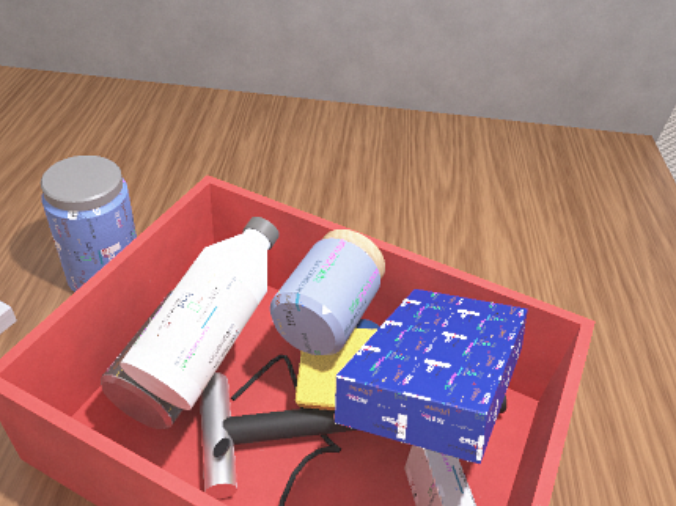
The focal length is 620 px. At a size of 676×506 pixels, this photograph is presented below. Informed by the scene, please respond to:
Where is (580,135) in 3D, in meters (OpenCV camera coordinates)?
(0.380, -0.183, 0.999)

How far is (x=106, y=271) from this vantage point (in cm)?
53.6

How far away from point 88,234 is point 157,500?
0.940ft

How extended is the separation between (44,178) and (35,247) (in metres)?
0.158

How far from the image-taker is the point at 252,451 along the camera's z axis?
549mm

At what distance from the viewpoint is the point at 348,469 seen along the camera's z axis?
1.792 ft

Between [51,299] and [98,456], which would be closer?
[98,456]

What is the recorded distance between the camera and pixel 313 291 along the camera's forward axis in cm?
50.3

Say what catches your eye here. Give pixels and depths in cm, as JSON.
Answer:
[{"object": "jar", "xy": [329, 293], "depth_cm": 50.6}, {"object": "bottle", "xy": [203, 316], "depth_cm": 47.0}]

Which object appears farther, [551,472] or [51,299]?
[51,299]

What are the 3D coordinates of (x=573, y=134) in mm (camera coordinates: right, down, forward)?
(368, -186, 1001)

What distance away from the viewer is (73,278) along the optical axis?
2.120 feet

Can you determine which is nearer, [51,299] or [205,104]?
[51,299]

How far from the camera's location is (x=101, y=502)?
19.29 inches

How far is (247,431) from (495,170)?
1.830ft

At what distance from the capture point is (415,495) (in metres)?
0.525

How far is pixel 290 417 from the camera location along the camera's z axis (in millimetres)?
546

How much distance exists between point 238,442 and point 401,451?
0.149m
